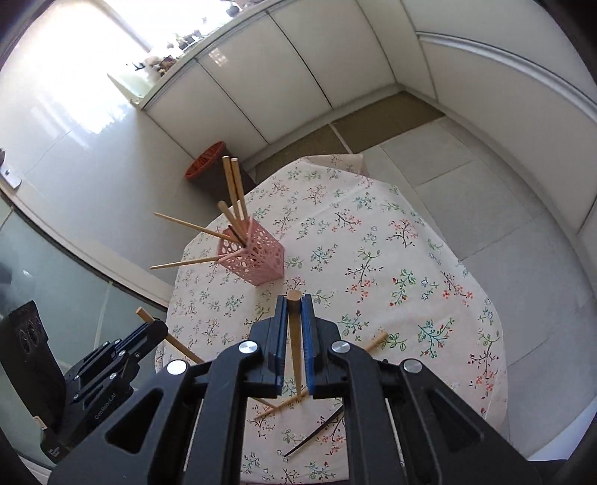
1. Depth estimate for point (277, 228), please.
48.5cm.
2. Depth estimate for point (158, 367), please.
44.1cm.
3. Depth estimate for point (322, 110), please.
106.7cm.
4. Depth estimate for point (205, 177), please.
98.2cm.
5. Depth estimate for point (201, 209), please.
110.2cm.
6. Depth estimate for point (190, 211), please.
101.7cm.
